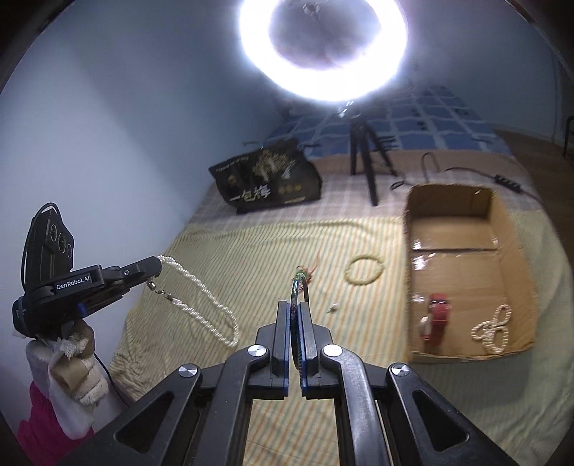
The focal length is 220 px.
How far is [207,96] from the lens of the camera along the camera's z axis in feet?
2.144

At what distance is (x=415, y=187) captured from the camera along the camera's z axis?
0.304 m

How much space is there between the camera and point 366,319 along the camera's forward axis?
0.273 meters

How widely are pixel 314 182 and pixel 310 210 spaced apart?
0.061 meters

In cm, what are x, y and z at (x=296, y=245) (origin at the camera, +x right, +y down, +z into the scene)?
(1.5, -0.7, 41.2)

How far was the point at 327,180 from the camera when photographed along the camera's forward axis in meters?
0.519

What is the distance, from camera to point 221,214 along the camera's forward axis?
23.85 inches

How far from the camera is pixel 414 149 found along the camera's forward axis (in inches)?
19.71

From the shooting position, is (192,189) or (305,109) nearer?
(192,189)

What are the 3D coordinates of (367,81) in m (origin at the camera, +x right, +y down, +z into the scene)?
(0.131, -0.278, 0.271)

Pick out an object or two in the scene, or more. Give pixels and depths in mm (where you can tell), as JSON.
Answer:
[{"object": "red-strap watch", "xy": [436, 315], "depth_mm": 181}, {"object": "small pearl bracelet", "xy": [493, 328]}, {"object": "open cardboard box", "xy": [466, 251], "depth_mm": 257}, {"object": "twisted white pearl necklace", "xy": [201, 287]}, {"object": "thin blue bangle", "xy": [295, 287]}]

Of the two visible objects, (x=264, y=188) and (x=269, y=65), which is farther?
(x=264, y=188)

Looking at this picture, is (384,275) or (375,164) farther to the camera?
(375,164)

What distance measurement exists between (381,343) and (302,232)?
0.833ft

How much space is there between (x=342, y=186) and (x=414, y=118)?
533 millimetres

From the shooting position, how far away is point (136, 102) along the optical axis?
42.7cm

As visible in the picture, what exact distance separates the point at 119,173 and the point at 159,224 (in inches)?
7.83

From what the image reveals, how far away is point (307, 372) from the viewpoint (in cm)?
7.0
